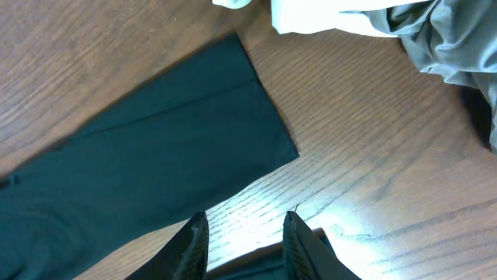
Q: how much do we shift the wrist sideways to center the fingers on the dark fabric at (190, 138)
(in cm)
A: 5.5 centimetres left
Q: Along the gripper's forward direction, how far do the fingertips have left to the dark fabric at (190, 138) (cm)?
A: 15.1 centimetres
